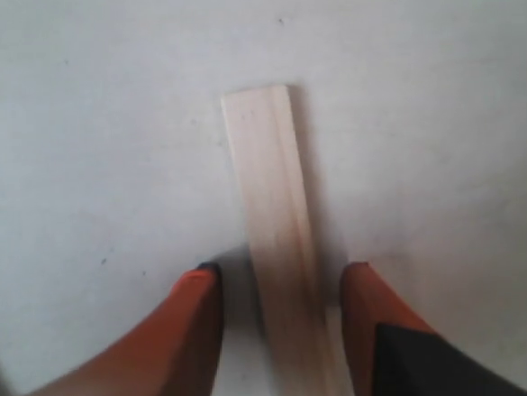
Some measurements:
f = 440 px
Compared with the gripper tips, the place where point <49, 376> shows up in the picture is lower.
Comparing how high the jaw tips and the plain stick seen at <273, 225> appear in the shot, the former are lower.
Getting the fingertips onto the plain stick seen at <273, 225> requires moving 0.3 centimeters left, 1.9 centimeters up and 0.3 centimeters forward.
